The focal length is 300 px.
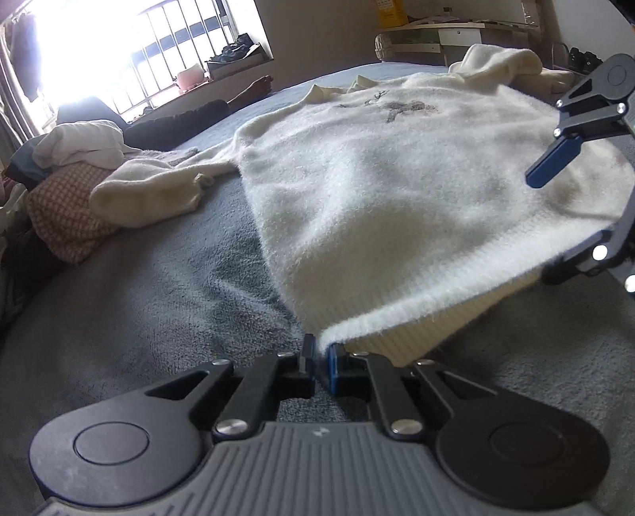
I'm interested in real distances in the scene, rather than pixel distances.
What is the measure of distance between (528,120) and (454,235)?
282 mm

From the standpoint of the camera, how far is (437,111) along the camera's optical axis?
0.339 metres

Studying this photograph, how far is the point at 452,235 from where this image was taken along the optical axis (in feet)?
0.544

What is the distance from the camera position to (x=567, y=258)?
11.9 cm

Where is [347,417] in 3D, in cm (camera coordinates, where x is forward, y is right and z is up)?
(12.4, 1.3, -6.9)

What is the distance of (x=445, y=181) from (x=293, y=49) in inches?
71.99

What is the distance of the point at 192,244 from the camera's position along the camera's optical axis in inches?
10.65

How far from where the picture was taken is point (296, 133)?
0.366 metres

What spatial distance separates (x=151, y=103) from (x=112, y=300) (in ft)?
8.240

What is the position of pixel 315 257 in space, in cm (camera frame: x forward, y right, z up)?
(16.6, -0.3, 0.7)

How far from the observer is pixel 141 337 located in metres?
0.193

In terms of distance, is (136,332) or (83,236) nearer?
(136,332)

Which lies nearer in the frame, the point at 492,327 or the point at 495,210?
the point at 492,327

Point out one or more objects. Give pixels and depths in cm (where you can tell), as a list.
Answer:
- grey blanket [159,298]: 22.2 cm
- checked cushion [64,214]
- bright barred window [159,48]

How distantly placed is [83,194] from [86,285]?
200mm

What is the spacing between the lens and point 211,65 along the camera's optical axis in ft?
4.927

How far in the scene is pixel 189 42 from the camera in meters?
1.737
